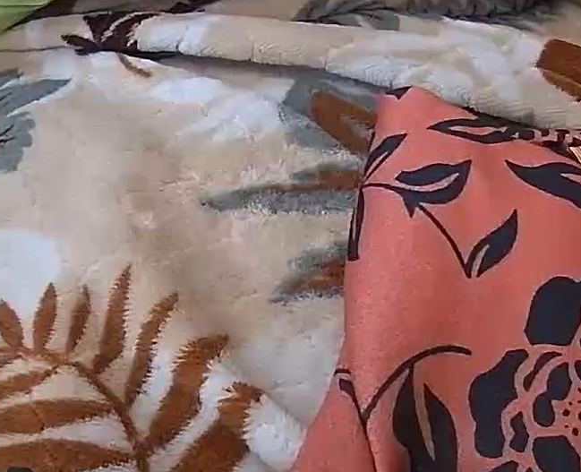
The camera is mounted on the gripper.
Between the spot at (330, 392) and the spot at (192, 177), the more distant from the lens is the spot at (192, 177).
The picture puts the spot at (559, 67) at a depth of 0.254 m.
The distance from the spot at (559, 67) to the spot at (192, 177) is 0.195 m.
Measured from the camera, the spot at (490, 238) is 0.145 m away.
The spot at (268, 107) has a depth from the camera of 0.241 m.
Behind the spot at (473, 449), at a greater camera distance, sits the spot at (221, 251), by 0.075 m.
